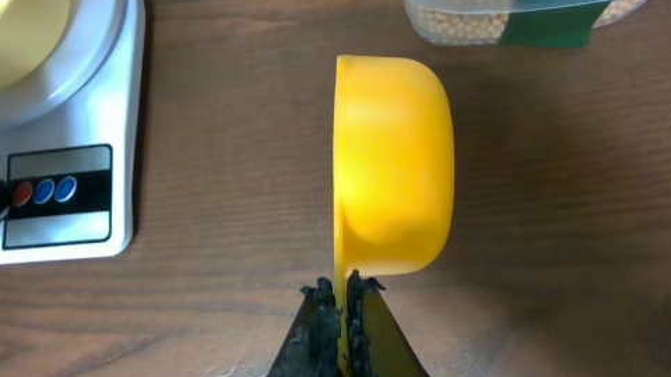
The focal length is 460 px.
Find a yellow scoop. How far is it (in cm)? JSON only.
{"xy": [394, 148], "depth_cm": 10.5}
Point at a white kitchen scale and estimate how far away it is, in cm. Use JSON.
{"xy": [41, 134], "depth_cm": 26.6}
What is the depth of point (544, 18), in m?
0.221
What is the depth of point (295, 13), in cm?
29.1
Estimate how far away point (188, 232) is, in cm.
25.6
